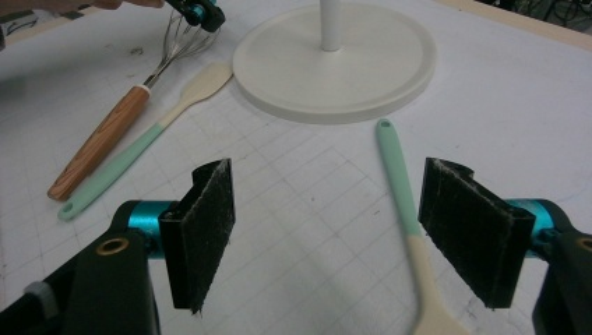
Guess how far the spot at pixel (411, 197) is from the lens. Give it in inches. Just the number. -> 7.8
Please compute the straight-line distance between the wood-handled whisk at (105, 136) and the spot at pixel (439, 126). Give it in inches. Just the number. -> 10.9
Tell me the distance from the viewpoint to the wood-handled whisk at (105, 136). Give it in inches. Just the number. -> 10.0
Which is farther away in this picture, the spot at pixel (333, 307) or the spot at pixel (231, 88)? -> spot at pixel (231, 88)
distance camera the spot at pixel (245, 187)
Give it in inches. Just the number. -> 8.8
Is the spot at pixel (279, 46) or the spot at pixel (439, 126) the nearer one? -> spot at pixel (439, 126)
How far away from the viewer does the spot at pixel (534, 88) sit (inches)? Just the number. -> 10.2
